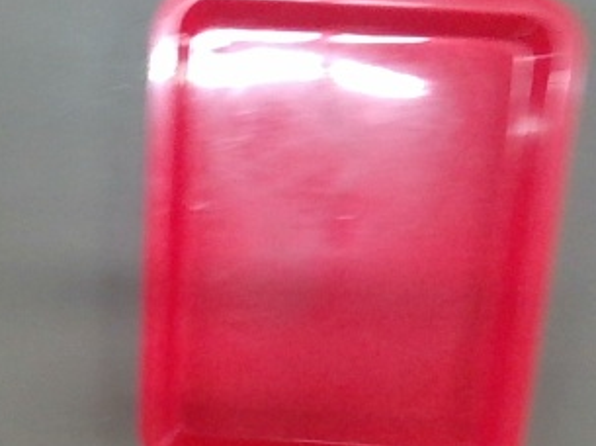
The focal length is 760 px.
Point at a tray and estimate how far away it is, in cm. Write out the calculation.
Pixel: (358, 143)
Edges: (146, 227), (552, 247)
Size in the image = sqrt((552 - 146)**2 + (247 - 227)**2) = 406 px
Real size ~ 26.7 cm
Depth = focal length * real size / size in the image = 760 * 26.7 / 406 = 50.0 cm
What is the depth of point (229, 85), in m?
0.501
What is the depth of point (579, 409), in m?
0.540
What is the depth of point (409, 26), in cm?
48.0
